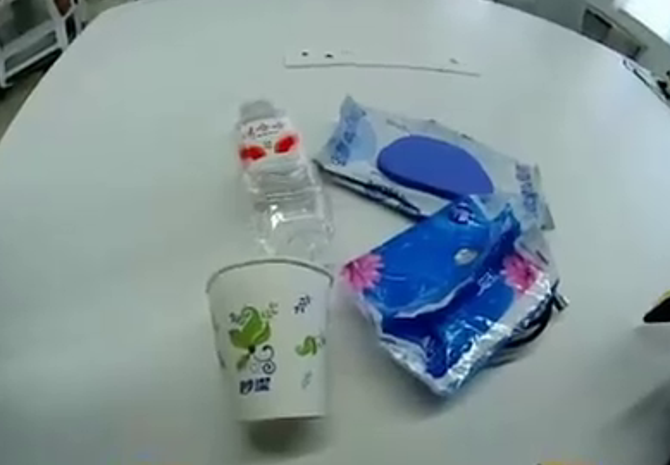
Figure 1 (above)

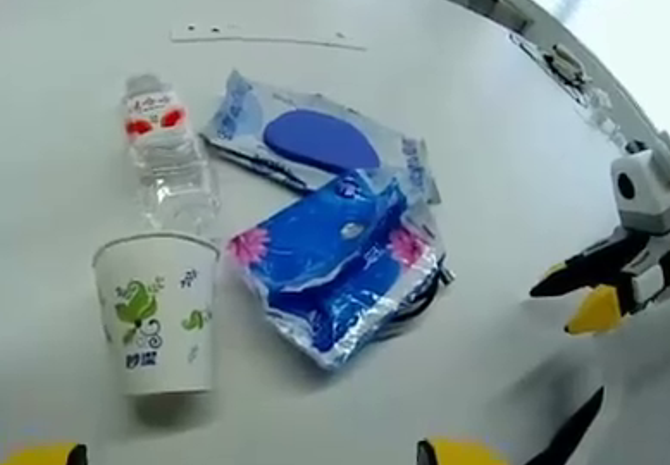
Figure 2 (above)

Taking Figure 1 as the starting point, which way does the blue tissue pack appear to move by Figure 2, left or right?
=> left
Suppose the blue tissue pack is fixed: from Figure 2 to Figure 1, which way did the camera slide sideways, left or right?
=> left
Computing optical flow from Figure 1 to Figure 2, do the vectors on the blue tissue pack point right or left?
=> left
